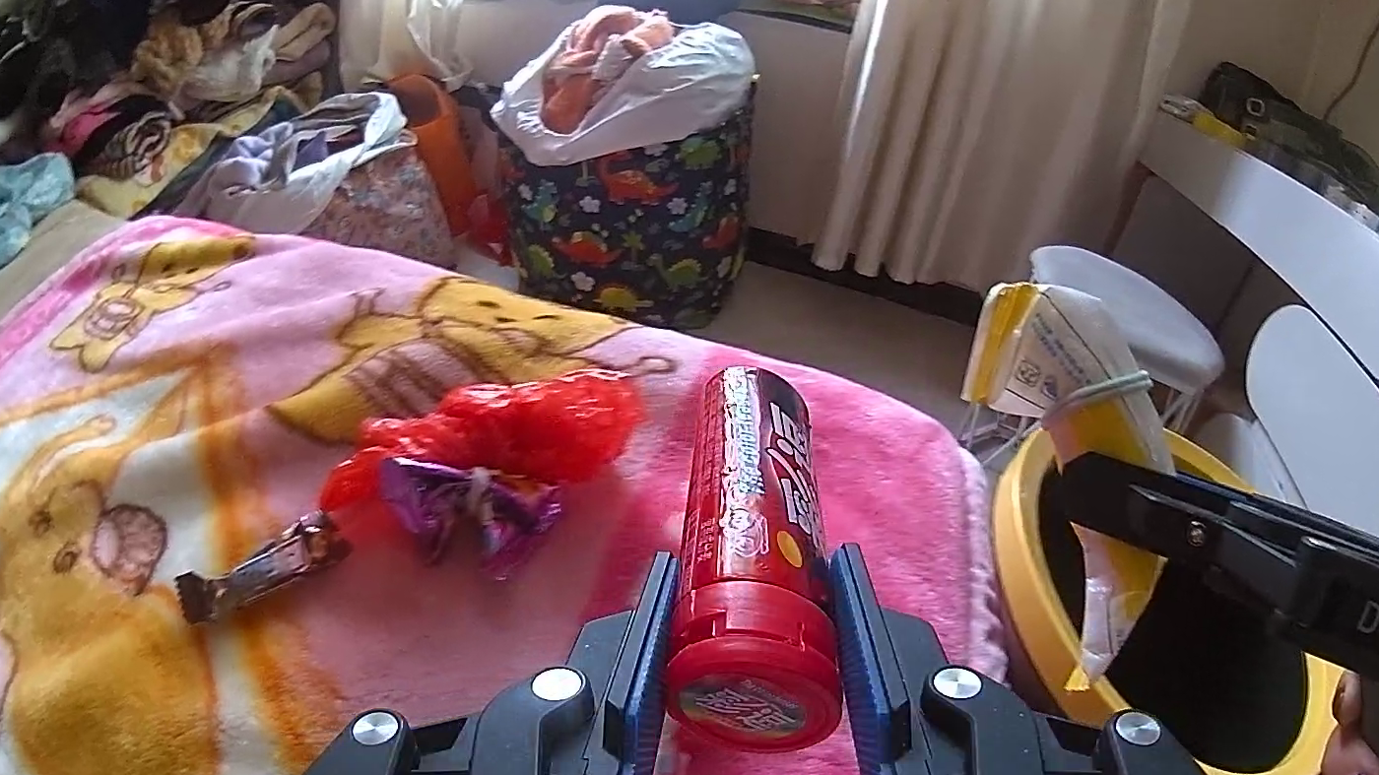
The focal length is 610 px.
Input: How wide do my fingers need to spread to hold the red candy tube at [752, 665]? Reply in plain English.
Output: It's about 1.1 inches across.
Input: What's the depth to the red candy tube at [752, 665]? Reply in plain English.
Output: About 3.5 inches from the camera.
